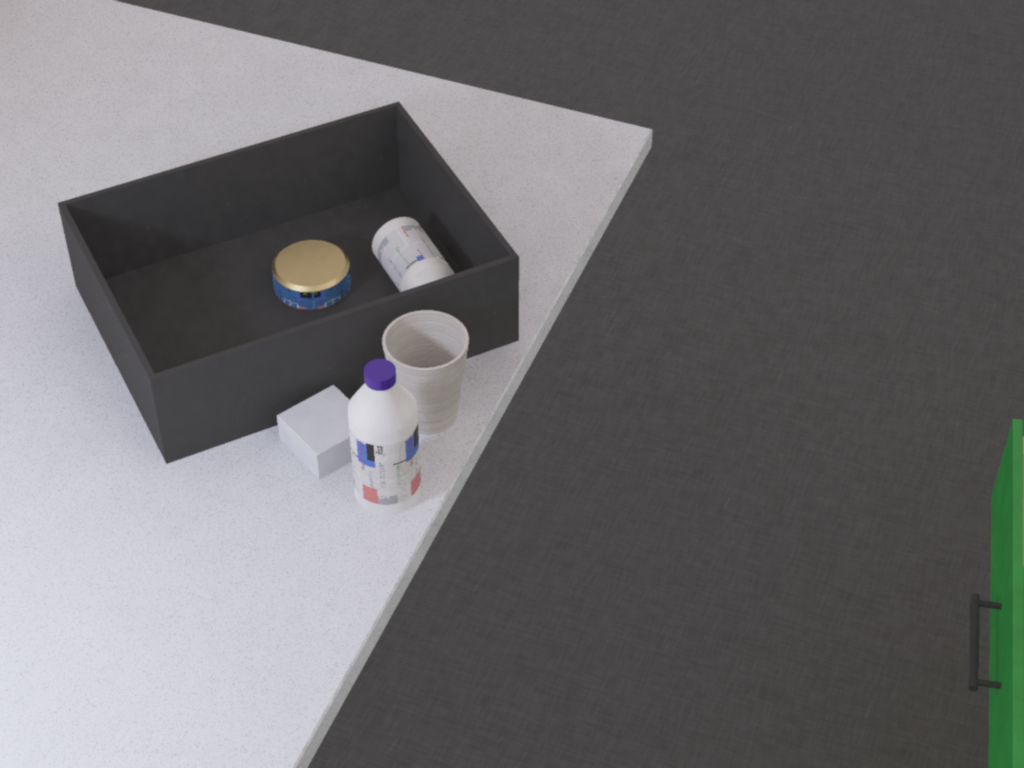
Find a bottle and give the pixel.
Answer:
(408, 254)

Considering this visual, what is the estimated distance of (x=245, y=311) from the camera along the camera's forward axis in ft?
6.647

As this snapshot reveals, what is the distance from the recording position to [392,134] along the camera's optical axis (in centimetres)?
212.1

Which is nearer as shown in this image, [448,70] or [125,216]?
[125,216]

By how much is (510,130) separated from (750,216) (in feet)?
3.471

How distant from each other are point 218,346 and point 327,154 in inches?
10.50

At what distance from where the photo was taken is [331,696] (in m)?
1.671

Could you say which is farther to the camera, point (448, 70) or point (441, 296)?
point (448, 70)

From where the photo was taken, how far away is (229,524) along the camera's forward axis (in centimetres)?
181.4

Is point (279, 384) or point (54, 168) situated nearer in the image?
point (279, 384)

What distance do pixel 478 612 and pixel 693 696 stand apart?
0.327 metres

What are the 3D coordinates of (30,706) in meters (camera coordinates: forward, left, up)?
(1.663, 0.433, -0.290)

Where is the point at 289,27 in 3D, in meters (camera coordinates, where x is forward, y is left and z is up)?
(3.634, 0.437, 0.700)

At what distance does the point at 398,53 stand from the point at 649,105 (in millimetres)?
504

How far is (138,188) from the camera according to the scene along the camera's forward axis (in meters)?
2.003

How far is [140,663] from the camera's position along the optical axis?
169.6 centimetres

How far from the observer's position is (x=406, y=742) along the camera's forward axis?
2464 mm

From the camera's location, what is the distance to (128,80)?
7.646 feet
